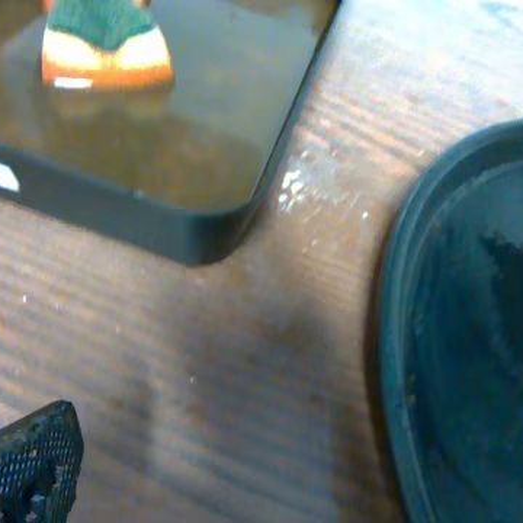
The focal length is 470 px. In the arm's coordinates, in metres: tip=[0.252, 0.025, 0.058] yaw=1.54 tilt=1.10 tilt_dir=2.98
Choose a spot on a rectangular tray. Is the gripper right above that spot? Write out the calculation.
Rectangular tray: pixel (146, 164)
Going straight down, the gripper lands at: (249, 489)
Offset right in the picture ≈ -0.056 m
Offset up in the picture ≈ 0.126 m
Picture right, in the arm's axes = (cos(yaw), sin(yaw)) = (cos(1.54), sin(1.54)) = (0.031, 1.000)
Picture up, in the arm's axes = (-sin(yaw), cos(yaw)) = (-1.000, 0.031)
Move = offset right × picture right + offset up × picture up = -0.056 × (0.031, 1.000) + 0.126 × (-1.000, 0.031) = (-0.128, -0.052) m
Target = tip + move = (0.252, 0.025) + (-0.128, -0.052) = (0.124, -0.027) m
Length of the move = √((-0.128)² + (-0.052)²) = 0.138 m
Lined up (within 0.02 m)? 0.138 ≥ 0.02, so no
